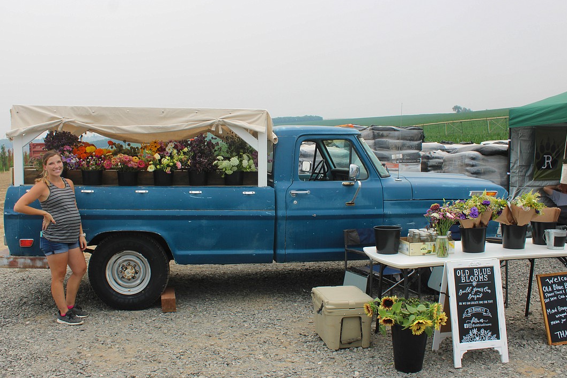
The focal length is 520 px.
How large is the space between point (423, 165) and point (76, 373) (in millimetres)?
8426

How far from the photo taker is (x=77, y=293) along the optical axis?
624 centimetres

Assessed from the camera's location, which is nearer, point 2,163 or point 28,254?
point 28,254

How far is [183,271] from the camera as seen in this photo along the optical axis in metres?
7.49

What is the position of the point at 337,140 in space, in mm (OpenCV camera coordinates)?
(632, -560, 6064)

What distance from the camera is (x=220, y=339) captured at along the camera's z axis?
4.85 meters

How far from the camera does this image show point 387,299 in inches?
165

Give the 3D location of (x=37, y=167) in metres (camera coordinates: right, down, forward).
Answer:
(-2.65, -0.23, 5.57)

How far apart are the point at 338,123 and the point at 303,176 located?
53980 mm

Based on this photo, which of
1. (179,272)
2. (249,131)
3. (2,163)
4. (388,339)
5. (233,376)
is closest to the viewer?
(233,376)

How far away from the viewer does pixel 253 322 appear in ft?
17.4

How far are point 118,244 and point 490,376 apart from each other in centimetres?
375

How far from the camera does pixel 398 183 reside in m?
5.99

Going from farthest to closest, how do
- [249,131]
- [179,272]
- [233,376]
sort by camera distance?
[179,272]
[249,131]
[233,376]

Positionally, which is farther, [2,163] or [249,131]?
[2,163]

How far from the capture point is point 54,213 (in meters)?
5.00

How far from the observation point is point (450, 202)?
238 inches

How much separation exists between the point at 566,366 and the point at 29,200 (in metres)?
4.92

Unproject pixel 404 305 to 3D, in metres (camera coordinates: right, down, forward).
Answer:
(0.99, 0.95, 4.23)

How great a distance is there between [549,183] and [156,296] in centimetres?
759

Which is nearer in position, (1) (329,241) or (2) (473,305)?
(2) (473,305)

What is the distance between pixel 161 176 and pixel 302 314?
2126mm

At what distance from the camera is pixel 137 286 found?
18.4ft
